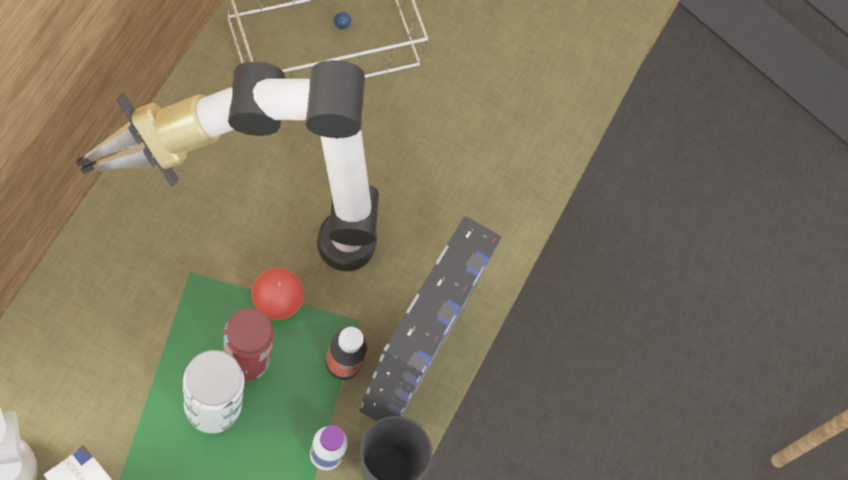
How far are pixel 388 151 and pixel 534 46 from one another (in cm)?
28.8

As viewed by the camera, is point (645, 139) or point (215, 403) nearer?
point (215, 403)

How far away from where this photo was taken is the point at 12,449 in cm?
165.6

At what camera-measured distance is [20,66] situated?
1954 mm

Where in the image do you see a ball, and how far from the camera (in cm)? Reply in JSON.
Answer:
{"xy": [342, 20], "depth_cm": 211.0}

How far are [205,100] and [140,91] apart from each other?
863 mm

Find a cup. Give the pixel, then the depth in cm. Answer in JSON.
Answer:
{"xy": [395, 450], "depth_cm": 191.0}

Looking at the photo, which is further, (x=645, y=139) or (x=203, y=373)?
(x=645, y=139)

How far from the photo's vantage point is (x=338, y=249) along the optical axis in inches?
77.50

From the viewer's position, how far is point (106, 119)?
243.4 cm

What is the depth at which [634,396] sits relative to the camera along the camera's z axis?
118.04 inches

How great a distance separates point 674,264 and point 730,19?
63.5 cm

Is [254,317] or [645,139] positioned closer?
[254,317]

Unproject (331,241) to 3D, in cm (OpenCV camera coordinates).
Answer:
(-12.6, 0.2, 197.1)

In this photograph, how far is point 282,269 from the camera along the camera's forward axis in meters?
1.928

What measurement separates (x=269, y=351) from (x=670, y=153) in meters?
1.597

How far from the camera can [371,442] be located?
1.864 meters

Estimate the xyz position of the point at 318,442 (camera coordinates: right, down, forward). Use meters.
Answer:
(-0.133, 0.255, 1.827)

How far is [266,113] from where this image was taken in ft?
5.457
